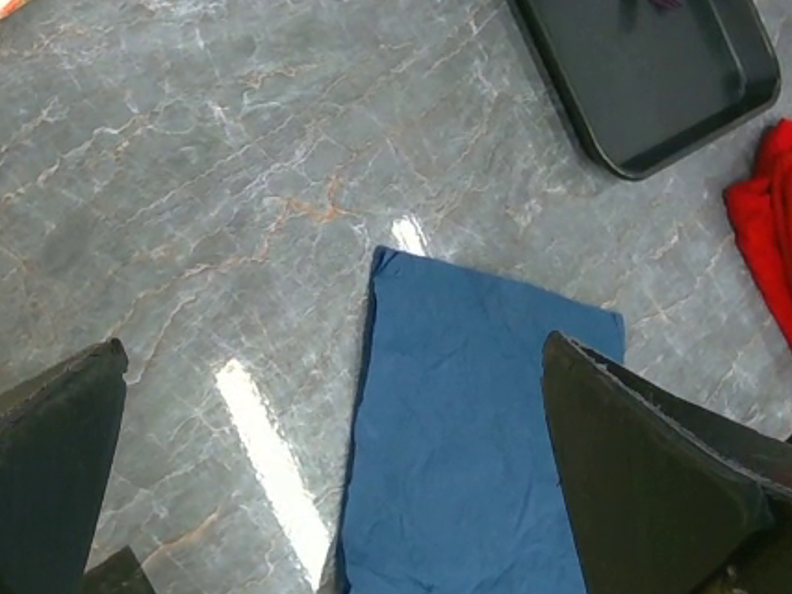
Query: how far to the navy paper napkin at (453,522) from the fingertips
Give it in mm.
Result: 297 mm.
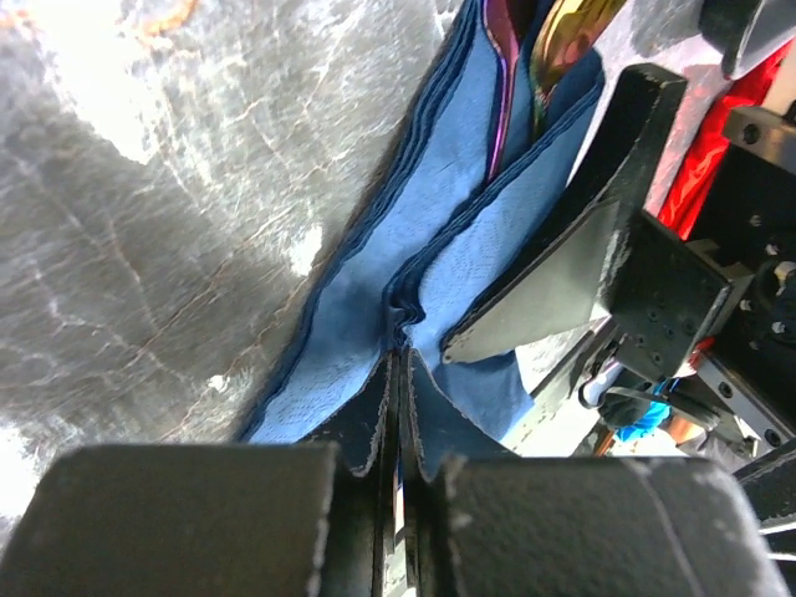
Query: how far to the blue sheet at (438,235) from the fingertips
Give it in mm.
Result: 40 mm.
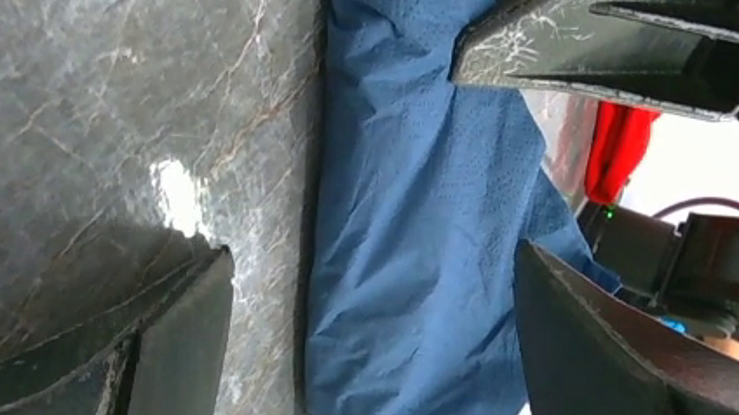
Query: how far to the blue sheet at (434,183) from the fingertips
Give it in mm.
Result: 39 mm.
